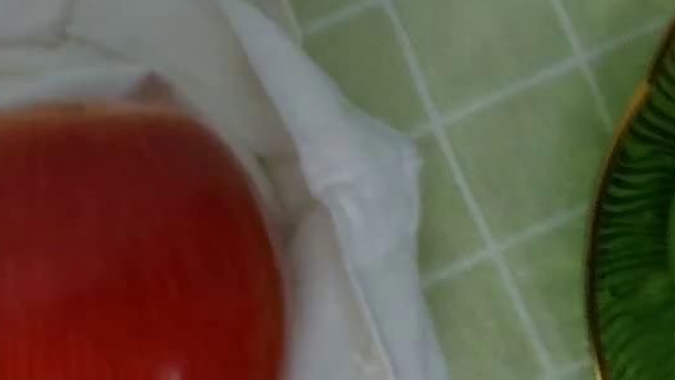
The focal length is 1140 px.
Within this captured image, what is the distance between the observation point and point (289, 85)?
0.228 meters

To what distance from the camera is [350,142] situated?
229 millimetres

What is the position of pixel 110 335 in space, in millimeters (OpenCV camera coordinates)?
(-34, 22, 171)

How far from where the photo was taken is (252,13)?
9.20 inches

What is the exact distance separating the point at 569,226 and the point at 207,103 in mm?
148

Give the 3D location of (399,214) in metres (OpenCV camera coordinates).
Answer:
(0.012, 0.005, 0.234)

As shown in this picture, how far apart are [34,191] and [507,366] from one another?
193 mm

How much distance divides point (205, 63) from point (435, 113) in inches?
4.61

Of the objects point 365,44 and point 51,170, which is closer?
point 51,170

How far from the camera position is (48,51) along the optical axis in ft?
0.805

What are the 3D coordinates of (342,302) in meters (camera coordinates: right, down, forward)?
(0.001, 0.022, 0.223)

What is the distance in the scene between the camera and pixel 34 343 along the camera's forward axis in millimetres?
169

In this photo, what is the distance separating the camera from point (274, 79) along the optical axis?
0.748 ft

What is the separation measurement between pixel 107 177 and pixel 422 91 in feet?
0.565

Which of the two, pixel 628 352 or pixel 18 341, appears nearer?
pixel 18 341

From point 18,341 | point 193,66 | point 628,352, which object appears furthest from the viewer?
point 628,352

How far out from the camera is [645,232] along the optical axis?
331mm

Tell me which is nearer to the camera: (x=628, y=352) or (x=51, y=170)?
(x=51, y=170)

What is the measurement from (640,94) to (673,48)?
0.016m

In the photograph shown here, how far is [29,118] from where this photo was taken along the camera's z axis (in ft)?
0.630

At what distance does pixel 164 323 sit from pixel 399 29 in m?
0.185

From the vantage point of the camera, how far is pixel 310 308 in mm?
221

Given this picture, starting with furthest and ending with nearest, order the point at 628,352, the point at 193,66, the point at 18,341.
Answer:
the point at 628,352, the point at 193,66, the point at 18,341
